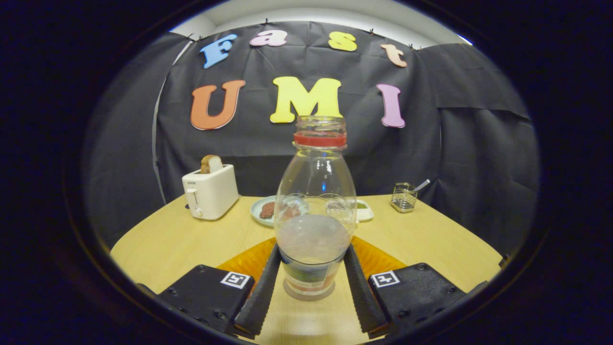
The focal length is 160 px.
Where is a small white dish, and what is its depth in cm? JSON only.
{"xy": [266, 222], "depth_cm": 41.9}
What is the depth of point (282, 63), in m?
0.605
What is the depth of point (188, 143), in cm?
59.4
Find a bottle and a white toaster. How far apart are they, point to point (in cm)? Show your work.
Bottle: at (316, 193), depth: about 9.0 cm
White toaster: at (211, 192), depth: about 39.8 cm
Offset across the image: about 29.7 cm
Depth offset = 39.8 - 9.0 = 30.8 cm
Distance = sqrt(offset across the image^2 + depth offset^2) = sqrt(29.7^2 + 30.8^2) = 42.8 cm
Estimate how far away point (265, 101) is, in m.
0.635
